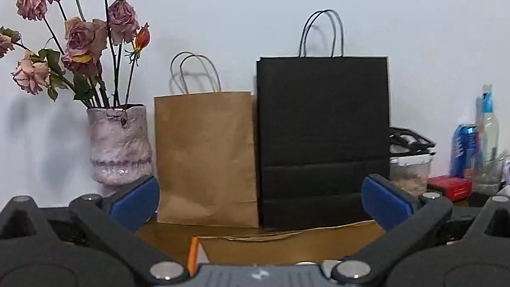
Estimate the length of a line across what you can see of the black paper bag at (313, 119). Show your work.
Real span ≈ 25.3 cm
Endpoints: (257, 120), (389, 119)
Span in the image = √((389 - 257)² + (120 - 119)²) = 132 px
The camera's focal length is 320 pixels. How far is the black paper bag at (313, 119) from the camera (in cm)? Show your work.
Distance from the camera = focal length × real span / span in the image = 320 × 25.3 / 132 = 61.3 cm
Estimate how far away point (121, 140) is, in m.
0.554
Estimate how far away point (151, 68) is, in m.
0.668
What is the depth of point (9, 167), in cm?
65.6
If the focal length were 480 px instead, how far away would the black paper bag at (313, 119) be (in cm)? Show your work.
Distance from the camera = focal length × real span / span in the image = 480 × 25.3 / 132 = 92.0 cm
